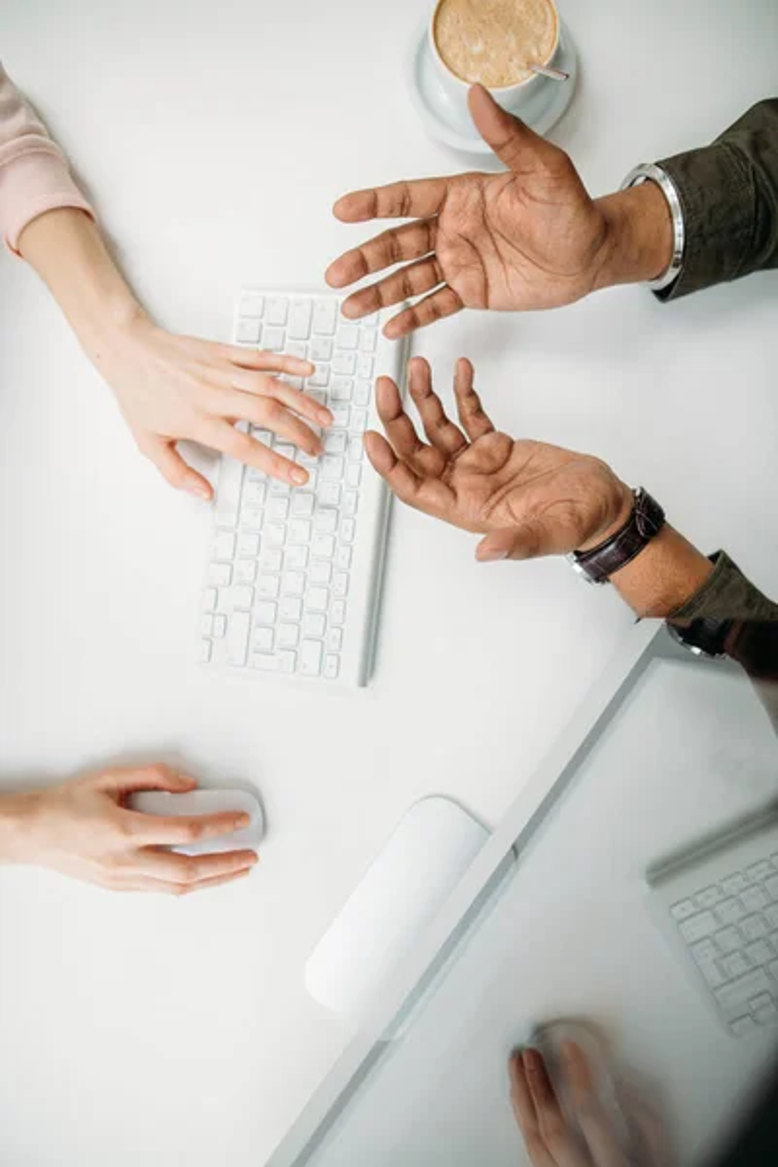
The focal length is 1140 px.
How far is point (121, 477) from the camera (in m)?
0.881
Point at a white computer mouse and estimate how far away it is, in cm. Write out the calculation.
Location: (207, 808)
Opposite edges: (131, 798), (263, 829)
Size in pixels = sqrt((263 - 131)^2 + (829 - 798)^2) = 136 px
Real size ≈ 9.9 cm
Depth = focal length * real size / size in pixels = 1140 * 9.9 / 136 = 83.0 cm
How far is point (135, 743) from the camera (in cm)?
86.3
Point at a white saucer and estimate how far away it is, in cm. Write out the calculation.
Location: (463, 129)
Opposite edges: (413, 100), (574, 90)
Size in pixels = sqrt((574 - 413)^2 + (100 - 90)^2) = 161 px
Real size ≈ 11.9 cm
Depth = focal length * real size / size in pixels = 1140 * 11.9 / 161 = 84.3 cm
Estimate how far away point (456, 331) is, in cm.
85.2
